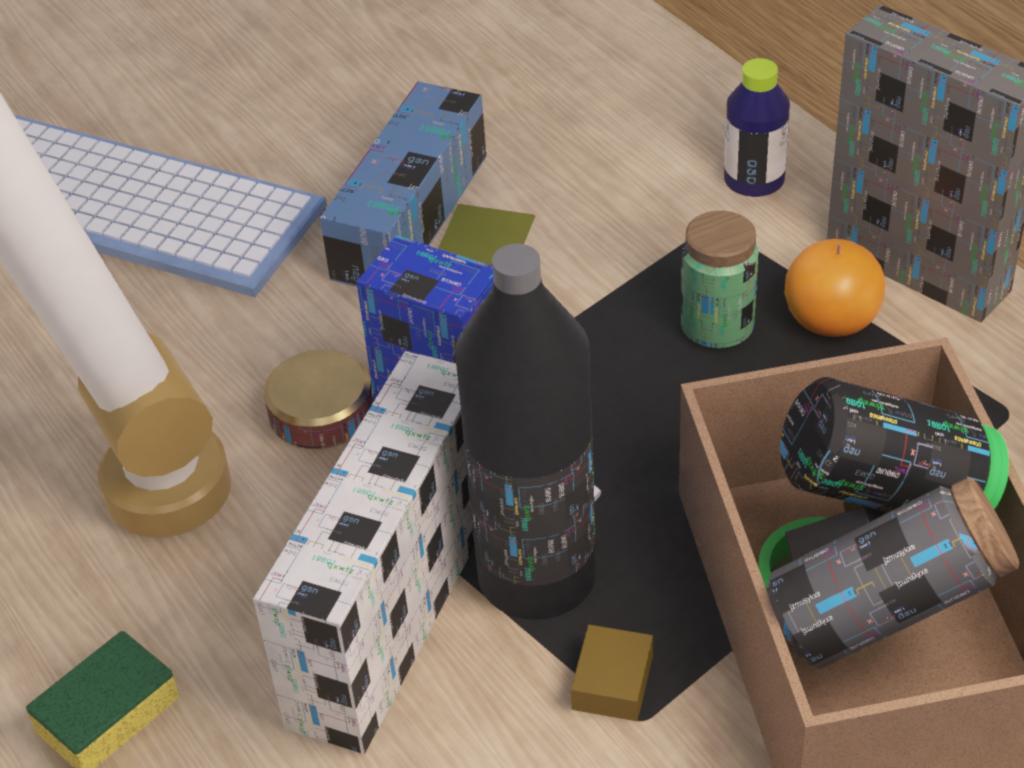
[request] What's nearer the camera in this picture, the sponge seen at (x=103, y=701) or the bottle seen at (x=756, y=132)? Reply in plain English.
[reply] That would be the sponge.
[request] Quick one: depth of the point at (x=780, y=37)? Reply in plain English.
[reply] It's about 3.03 m away.
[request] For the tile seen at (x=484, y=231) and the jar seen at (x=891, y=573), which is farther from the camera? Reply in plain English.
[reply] Looks like the tile.
